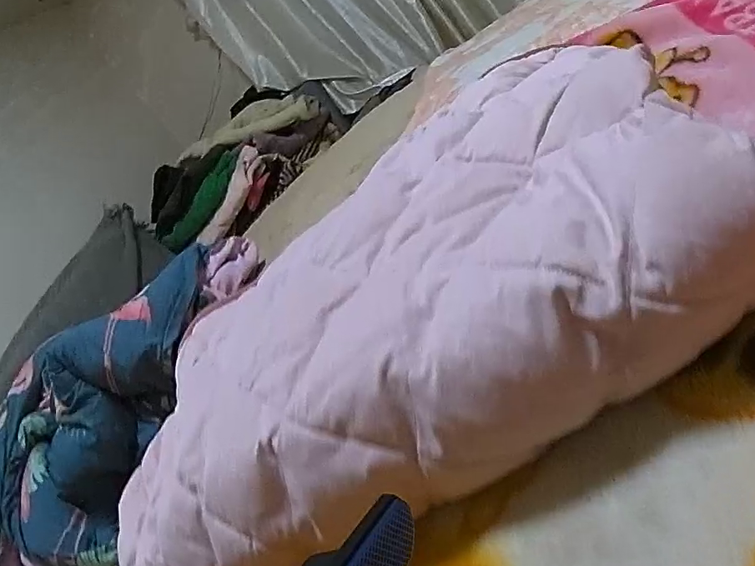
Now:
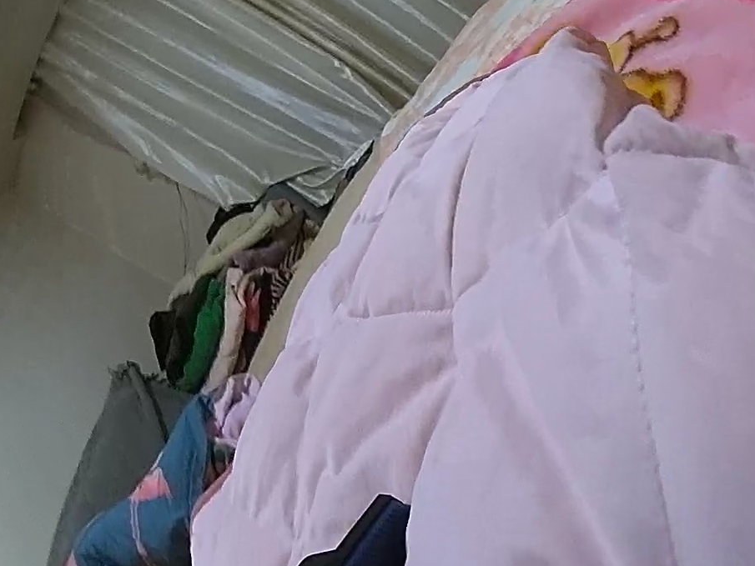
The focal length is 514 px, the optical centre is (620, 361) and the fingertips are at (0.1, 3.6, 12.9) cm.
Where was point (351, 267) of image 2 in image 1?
[460, 127]
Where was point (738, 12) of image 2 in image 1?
[751, 56]
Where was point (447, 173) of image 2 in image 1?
[544, 96]
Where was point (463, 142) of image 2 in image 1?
[558, 83]
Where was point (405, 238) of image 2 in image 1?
[509, 123]
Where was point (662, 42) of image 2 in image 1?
[694, 62]
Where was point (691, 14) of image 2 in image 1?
[720, 49]
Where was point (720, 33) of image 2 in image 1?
[734, 67]
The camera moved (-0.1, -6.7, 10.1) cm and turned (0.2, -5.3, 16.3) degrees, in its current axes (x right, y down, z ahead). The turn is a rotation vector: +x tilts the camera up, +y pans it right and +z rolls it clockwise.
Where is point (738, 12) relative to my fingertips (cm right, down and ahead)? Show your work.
Same point in image 1: (751, 56)
Lens distortion: too large to triangulate
Depth by eye: about 21.3 cm
Right of the camera: about 6.1 cm
Down from the camera: about -17.9 cm
Offset = (right, down, depth) - fingertips = (6.1, -17.9, 21.3) - (0.1, 3.6, 12.9) = (6.0, -21.5, 8.4) cm
If I closed now, would that point be between the fingertips? no
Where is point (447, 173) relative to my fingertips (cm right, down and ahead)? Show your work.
Same point in image 1: (544, 96)
Lens distortion: too large to triangulate
Depth by eye: about 14.0 cm
Right of the camera: about -5.2 cm
Down from the camera: about -5.6 cm
Offset = (right, down, depth) - fingertips = (-5.2, -5.6, 14.0) - (0.1, 3.6, 12.9) = (-5.3, -9.2, 1.1) cm
If I closed now, would that point be between the fingertips? no
